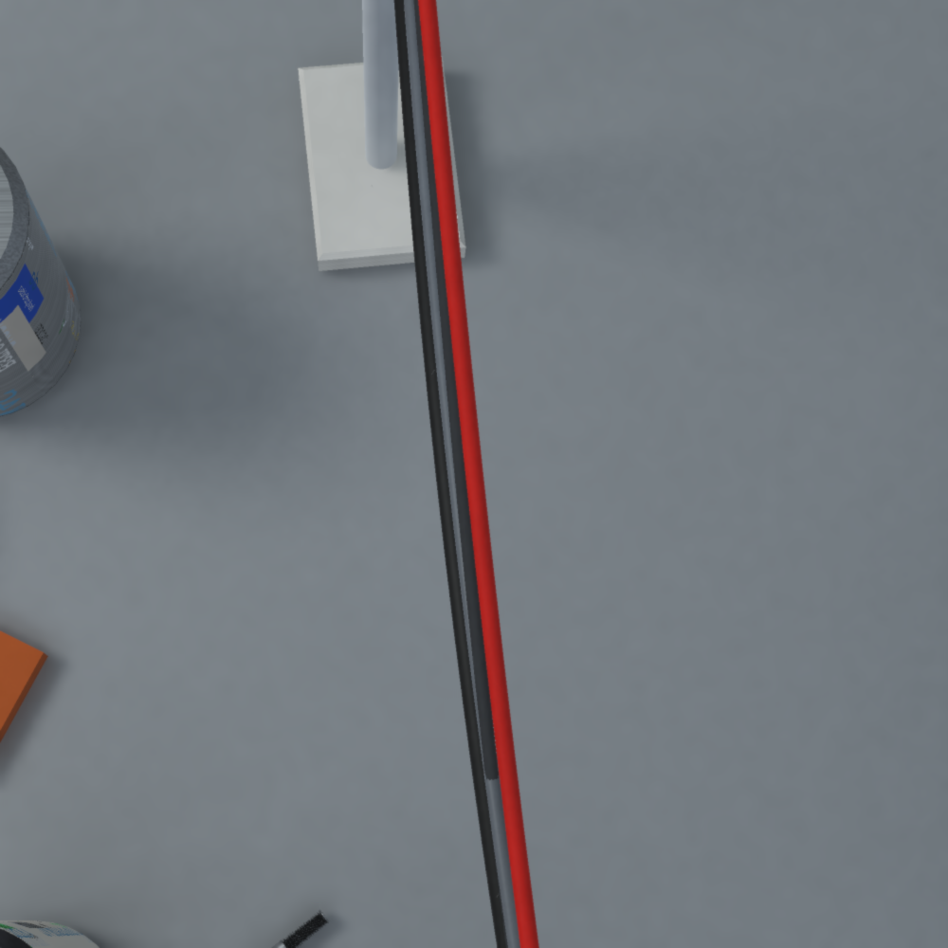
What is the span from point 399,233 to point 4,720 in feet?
0.748

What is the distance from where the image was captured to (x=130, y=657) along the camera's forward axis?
0.643m

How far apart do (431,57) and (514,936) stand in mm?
193

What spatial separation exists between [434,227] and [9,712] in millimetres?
301

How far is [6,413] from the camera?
2.155ft

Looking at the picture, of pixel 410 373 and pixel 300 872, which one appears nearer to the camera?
pixel 300 872

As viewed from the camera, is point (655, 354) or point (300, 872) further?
point (655, 354)

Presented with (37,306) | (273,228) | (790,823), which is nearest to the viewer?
(37,306)

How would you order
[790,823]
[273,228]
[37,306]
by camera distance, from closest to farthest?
[37,306] → [790,823] → [273,228]

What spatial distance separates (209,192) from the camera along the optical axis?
68.8 centimetres

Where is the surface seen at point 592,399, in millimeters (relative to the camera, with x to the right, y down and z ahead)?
(45, -28, 676)

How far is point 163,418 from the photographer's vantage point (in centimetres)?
66.5

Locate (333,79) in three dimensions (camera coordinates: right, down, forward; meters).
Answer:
(-0.054, -0.152, 0.686)

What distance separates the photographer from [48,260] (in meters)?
0.604

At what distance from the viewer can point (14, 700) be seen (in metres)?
0.628

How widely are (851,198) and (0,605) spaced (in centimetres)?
35.9

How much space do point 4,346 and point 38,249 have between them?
3.7 cm

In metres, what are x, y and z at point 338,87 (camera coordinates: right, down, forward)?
(-0.052, -0.148, 0.685)

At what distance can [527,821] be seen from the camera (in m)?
0.636

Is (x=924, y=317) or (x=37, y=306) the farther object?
(x=924, y=317)

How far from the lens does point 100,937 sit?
0.619 meters

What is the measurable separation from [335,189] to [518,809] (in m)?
0.359

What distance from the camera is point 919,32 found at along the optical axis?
72.0 cm
